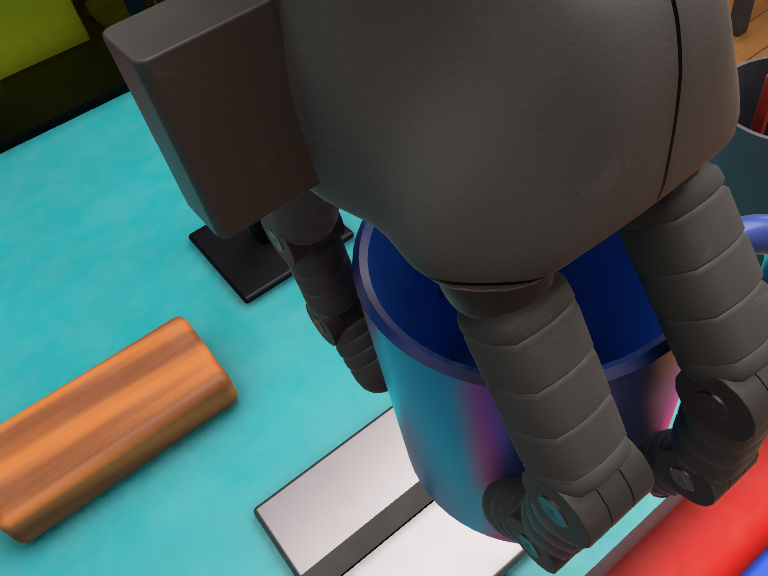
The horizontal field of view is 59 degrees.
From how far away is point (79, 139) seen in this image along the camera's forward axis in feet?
2.712

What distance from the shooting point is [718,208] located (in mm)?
119

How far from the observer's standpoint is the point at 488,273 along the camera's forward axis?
9.6cm

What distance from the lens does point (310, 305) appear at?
206 mm

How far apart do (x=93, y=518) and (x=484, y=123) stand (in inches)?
19.30

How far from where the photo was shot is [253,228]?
0.627m

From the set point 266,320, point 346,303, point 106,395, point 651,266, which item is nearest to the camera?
point 651,266

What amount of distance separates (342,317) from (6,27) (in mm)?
928

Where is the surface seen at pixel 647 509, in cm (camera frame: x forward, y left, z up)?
(42.9, -16.6, -13.9)

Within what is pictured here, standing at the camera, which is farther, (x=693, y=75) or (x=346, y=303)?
(x=346, y=303)

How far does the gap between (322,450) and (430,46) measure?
436 millimetres

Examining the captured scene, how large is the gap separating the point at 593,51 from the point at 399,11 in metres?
0.024

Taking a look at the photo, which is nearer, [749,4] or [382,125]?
[382,125]

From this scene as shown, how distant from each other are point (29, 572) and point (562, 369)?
1.574 feet

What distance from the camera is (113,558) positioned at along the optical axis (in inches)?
18.17

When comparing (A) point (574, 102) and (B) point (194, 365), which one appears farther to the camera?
(B) point (194, 365)

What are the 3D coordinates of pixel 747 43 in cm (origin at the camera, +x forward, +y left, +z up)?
(223.6, -119.1, 80.1)

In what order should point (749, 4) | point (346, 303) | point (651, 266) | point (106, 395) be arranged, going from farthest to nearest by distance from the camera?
point (749, 4) > point (106, 395) > point (346, 303) > point (651, 266)

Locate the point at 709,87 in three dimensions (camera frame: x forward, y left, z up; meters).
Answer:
(0.090, -0.043, 0.027)

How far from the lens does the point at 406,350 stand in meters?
0.155

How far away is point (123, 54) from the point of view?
0.282 feet

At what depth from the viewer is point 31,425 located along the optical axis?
1.651ft

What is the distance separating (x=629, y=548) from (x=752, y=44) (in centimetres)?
227.7
